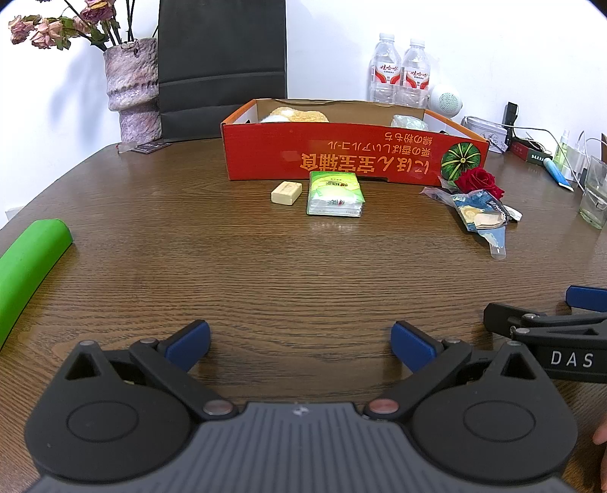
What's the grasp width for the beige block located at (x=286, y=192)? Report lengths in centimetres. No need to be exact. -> That'd be about 3 centimetres.
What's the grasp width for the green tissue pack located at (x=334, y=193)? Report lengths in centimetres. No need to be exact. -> That'd be about 5 centimetres.
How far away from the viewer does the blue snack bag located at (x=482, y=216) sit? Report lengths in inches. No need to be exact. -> Looks like 9 inches.
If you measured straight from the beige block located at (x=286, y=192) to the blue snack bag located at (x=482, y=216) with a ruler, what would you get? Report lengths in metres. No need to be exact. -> Roughly 0.19 metres.
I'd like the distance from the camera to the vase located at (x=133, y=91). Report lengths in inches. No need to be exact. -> It's about 16 inches away.
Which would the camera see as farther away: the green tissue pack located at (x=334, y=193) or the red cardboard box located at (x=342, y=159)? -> That's the red cardboard box.
